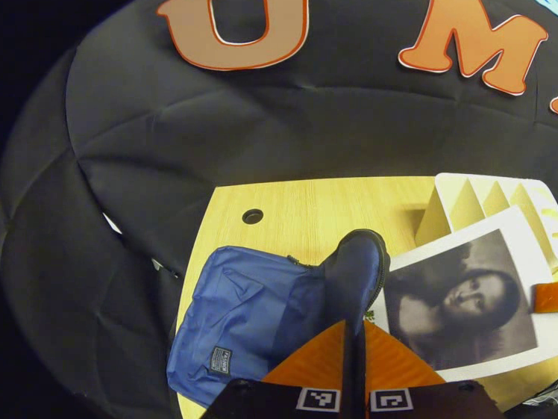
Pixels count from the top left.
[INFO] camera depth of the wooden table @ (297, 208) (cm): 64
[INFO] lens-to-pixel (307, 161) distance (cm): 64
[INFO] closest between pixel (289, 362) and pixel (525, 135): pixel (289, 362)
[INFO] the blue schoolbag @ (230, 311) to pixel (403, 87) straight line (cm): 60
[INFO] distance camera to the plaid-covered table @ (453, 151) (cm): Not in this picture.
